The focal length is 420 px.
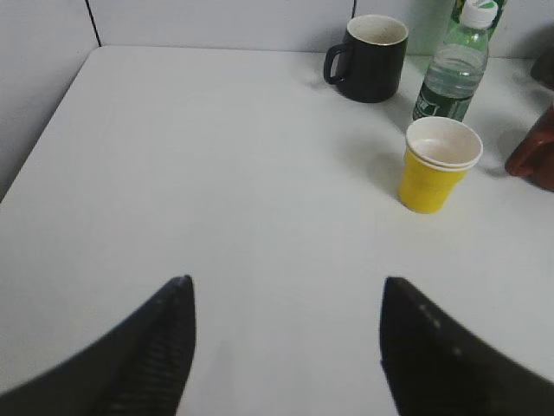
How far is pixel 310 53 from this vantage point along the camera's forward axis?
0.680m

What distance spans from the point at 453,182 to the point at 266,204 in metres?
0.189

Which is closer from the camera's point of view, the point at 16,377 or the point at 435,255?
the point at 16,377

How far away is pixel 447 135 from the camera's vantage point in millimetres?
438

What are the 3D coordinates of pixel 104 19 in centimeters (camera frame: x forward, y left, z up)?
(64.9, 26.1, 26.2)

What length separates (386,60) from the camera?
21.64 inches

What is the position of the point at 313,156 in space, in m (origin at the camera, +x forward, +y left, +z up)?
(0.513, -0.044, 0.045)

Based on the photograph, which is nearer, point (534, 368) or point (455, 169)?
point (534, 368)

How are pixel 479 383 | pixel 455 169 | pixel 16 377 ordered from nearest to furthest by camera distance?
pixel 479 383
pixel 16 377
pixel 455 169

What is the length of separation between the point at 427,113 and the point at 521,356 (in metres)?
0.274

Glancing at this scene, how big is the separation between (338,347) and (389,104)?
0.363 m

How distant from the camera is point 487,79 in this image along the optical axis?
2.124 ft

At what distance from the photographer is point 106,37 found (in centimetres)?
66.8

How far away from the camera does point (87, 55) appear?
66.0 centimetres

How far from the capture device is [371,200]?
1.532ft

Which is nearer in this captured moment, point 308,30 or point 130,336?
point 130,336

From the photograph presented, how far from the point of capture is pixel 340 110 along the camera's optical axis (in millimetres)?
579

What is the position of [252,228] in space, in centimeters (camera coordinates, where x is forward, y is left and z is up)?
(43.4, 2.5, -3.6)

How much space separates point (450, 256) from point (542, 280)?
83mm

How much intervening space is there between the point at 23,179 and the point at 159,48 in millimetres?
308

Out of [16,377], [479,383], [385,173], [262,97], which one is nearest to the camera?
[479,383]

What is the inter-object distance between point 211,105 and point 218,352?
0.341m

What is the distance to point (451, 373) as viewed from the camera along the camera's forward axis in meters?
0.079
